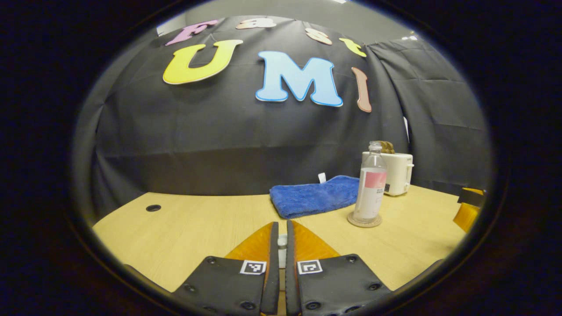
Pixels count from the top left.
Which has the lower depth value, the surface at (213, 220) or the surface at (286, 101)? surface at (213, 220)
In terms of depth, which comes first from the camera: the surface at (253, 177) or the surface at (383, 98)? surface at (253, 177)
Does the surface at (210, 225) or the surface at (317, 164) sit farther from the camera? surface at (317, 164)
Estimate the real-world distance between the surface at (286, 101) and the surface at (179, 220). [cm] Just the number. 58.1
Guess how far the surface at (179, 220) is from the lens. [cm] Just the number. 26.8
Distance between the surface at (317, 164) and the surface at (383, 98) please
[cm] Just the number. 70.6
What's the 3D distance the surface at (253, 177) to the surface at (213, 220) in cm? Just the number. 23.4
